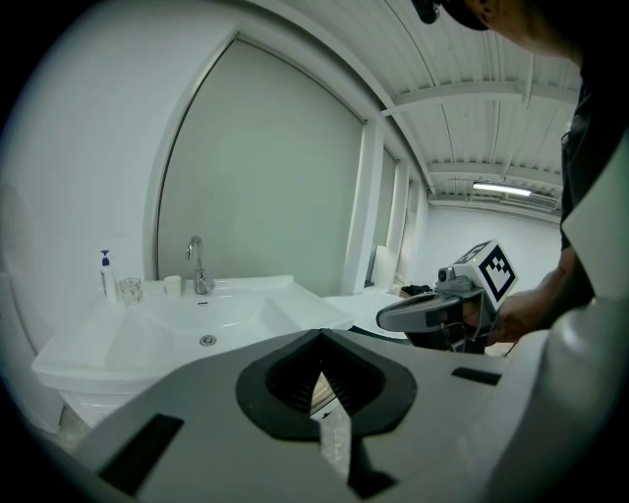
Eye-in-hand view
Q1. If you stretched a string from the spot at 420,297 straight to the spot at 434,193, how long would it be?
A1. 464.0 cm

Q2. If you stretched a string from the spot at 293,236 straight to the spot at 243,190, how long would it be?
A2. 47.3 cm

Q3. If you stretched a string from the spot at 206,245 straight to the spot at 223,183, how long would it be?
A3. 35.9 cm

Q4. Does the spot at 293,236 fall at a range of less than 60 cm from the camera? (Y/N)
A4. N

